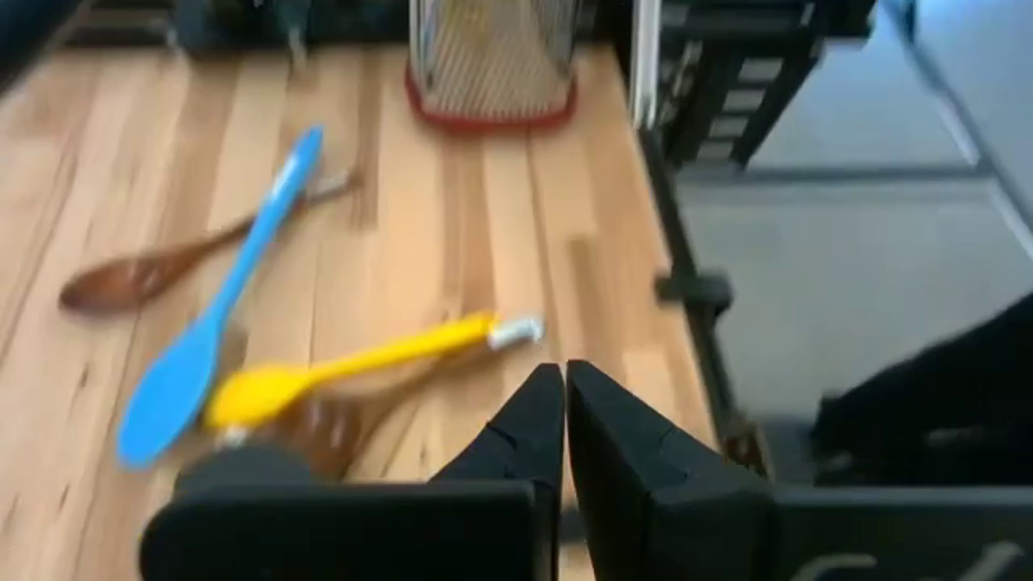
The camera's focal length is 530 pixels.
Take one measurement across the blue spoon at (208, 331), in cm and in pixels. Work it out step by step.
Actual size ≈ 26.2 cm
Endpoints: (127, 467), (321, 144)
Size in pixels = √((321 − 127)² + (467 − 144)²) = 377 px
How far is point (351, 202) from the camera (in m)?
0.423
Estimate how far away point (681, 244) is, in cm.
42.5
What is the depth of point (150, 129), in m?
0.445
